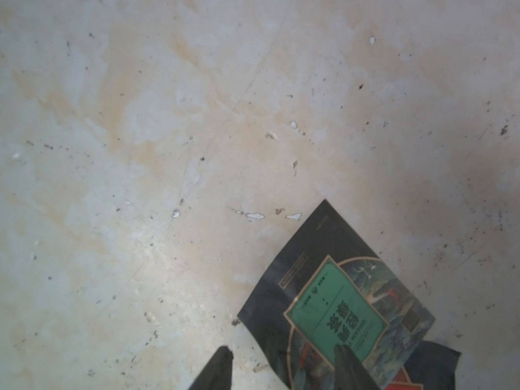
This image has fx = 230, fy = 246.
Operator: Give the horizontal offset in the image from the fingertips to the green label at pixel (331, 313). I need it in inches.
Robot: 0.9 inches to the right
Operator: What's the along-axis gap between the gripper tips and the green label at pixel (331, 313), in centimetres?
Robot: 2.4 centimetres
